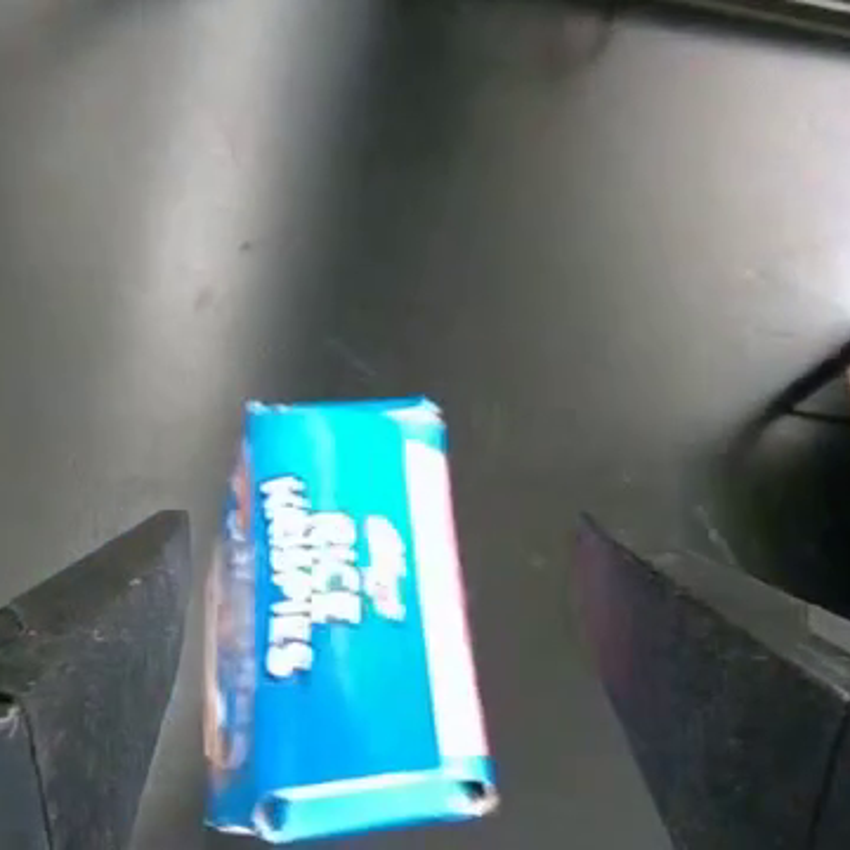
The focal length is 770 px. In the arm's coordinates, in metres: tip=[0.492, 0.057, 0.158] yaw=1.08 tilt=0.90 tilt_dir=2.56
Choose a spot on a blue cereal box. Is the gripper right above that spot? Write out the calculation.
Blue cereal box: pixel (343, 709)
Spot straight below the gripper: (378, 600)
Offset right in the picture ≈ -0.005 m
Offset up in the picture ≈ -0.018 m
Picture right, in the arm's axes = (cos(yaw), sin(yaw)) = (cos(1.08), sin(1.08)) = (0.471, 0.882)
Picture up, in the arm's axes = (-sin(yaw), cos(yaw)) = (-0.882, 0.471)
Move = offset right × picture right + offset up × picture up = -0.005 × (0.471, 0.882) + (-0.018) × (-0.882, 0.471) = (0.014, -0.013) m
New position = tip + move = (0.492, 0.057) + (0.014, -0.013) = (0.506, 0.044) m
Length of the move = √(0.014² + (-0.013)²) = 0.019 m
Lined up (within 0.02 m)? 0.019 < 0.02, so yes
